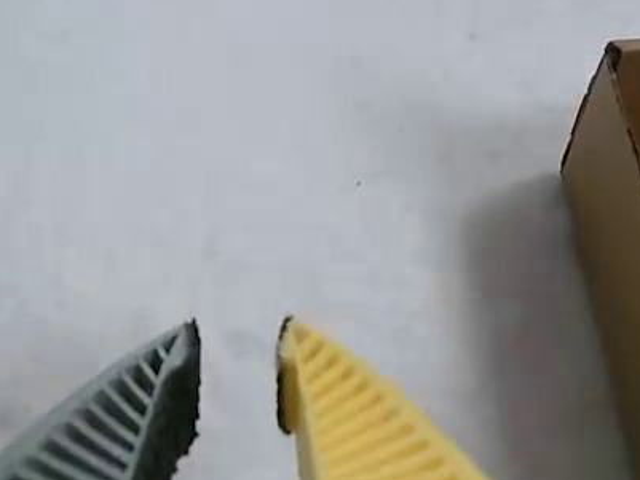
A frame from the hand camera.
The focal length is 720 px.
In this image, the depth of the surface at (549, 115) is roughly 0.255 m.
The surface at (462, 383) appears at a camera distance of 0.210 m.
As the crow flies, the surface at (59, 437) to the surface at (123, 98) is 0.191 m.
